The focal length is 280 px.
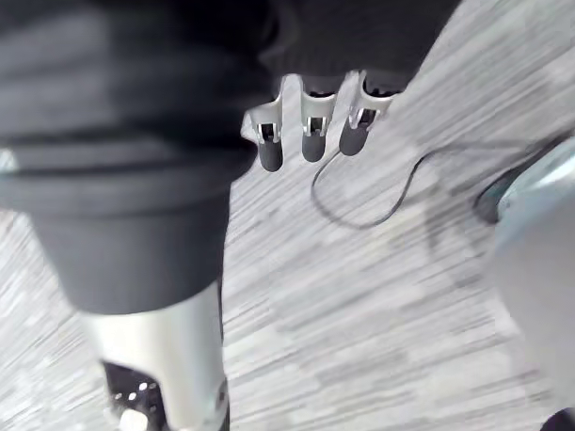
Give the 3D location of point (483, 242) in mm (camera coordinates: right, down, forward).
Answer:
(359, 50, 535)

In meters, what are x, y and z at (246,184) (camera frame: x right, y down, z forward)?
(-0.102, -0.075, 0.696)

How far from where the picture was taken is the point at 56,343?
112.6 cm

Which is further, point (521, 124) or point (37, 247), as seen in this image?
point (37, 247)

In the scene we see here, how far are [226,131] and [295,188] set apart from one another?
0.591 metres

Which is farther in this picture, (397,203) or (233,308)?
(233,308)

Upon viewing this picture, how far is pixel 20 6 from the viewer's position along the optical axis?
3.7 cm

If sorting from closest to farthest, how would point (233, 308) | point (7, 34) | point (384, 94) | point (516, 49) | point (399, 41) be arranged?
point (7, 34) < point (399, 41) < point (384, 94) < point (516, 49) < point (233, 308)

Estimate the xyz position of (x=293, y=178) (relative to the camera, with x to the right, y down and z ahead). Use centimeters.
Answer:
(1.2, -8.4, 65.0)

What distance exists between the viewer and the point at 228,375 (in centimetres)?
77.7

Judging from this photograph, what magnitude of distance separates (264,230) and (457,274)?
0.410 metres

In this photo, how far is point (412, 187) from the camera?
1.866 ft

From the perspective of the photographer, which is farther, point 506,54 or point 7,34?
point 506,54

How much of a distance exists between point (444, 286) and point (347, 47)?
23.45 inches

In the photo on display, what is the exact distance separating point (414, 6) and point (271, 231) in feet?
2.043

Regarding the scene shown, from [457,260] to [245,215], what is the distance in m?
0.464

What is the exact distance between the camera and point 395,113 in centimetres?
56.6

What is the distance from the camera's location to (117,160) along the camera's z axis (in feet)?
0.154

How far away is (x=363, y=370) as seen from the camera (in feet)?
2.055

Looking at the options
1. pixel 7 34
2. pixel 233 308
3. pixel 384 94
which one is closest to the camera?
pixel 7 34

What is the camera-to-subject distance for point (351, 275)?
0.621 m

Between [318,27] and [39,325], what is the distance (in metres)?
1.633

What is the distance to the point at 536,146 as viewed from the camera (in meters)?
0.493
